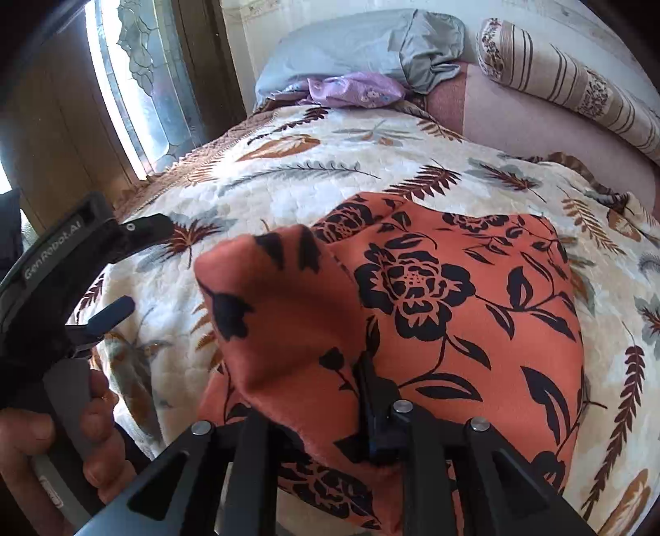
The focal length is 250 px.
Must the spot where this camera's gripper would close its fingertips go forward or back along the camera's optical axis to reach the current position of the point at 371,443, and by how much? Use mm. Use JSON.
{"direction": "back", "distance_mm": 63}

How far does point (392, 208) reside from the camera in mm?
210

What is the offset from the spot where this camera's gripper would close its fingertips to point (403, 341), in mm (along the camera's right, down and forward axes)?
(36, -9, 1)

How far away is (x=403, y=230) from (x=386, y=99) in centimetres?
47.0

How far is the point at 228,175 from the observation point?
0.389 m

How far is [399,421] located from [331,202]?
0.897ft

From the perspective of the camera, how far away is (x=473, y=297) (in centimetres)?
13.7

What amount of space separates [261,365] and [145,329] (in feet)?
0.692

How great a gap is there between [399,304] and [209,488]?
0.130m

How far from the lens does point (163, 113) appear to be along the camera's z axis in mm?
605

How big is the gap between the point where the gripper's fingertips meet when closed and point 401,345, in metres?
0.035

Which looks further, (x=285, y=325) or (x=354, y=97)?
(x=354, y=97)

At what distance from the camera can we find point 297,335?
78 millimetres

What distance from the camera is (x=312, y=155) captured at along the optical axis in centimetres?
39.1

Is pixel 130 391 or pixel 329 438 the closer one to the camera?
pixel 329 438

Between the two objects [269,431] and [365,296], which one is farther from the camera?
[365,296]

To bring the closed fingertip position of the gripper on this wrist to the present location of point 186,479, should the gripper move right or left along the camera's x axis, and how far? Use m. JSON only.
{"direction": "left", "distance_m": 0.039}

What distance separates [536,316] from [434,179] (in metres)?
0.270

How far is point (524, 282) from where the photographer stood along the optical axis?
0.134 metres

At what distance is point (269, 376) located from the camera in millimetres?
70

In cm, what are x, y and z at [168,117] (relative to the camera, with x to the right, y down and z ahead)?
(-62.7, -65.3, 63.4)

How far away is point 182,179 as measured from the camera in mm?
412

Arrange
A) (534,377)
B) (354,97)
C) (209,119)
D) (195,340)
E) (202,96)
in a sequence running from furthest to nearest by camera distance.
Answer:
(209,119) → (202,96) → (354,97) → (195,340) → (534,377)

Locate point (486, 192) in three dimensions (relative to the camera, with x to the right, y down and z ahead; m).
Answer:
(0.219, -0.141, 0.297)

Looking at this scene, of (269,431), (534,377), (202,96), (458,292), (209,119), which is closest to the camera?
(269,431)

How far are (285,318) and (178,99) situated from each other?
1090mm

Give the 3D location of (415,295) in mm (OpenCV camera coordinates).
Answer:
(48, 3, 146)
